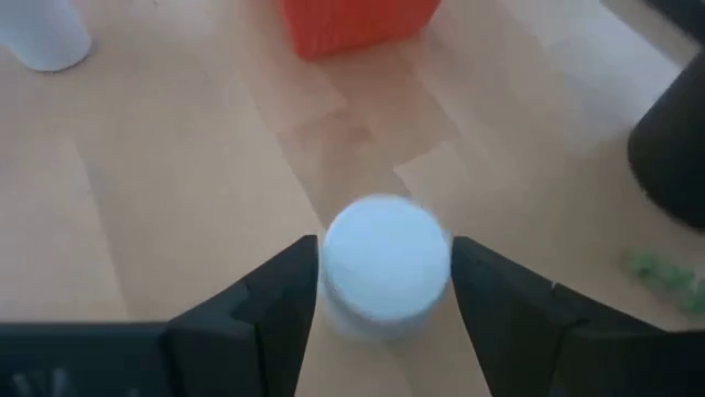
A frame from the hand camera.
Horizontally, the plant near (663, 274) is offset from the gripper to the right.
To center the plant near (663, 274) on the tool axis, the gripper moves 13.6 cm to the right and 3.6 cm down.
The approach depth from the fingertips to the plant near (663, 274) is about 4.7 cm.
